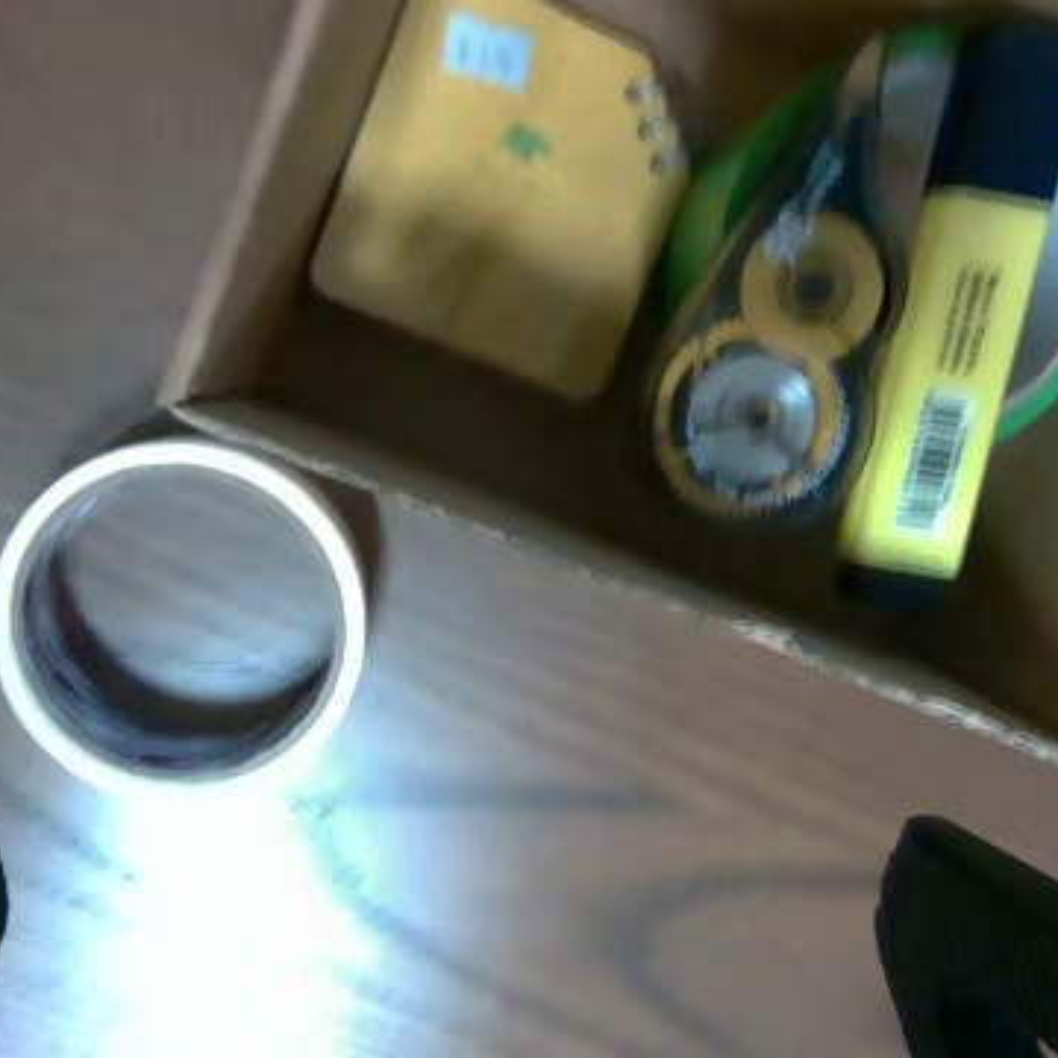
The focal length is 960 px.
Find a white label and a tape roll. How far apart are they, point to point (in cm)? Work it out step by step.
White label: pixel (489, 48), depth ~ 22.6 cm
Tape roll: pixel (121, 750), depth ~ 24.3 cm
Gap in the image plane ~ 19.4 cm
Depth gap = 24.3 - 22.6 = 1.7 cm
Distance = sqrt(gap in the image plane**2 + depth gap**2) = sqrt(19.4**2 + 1.7**2) = 19.5 cm
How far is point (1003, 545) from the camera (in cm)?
23.0
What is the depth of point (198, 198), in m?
0.237
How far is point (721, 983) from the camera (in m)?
0.284
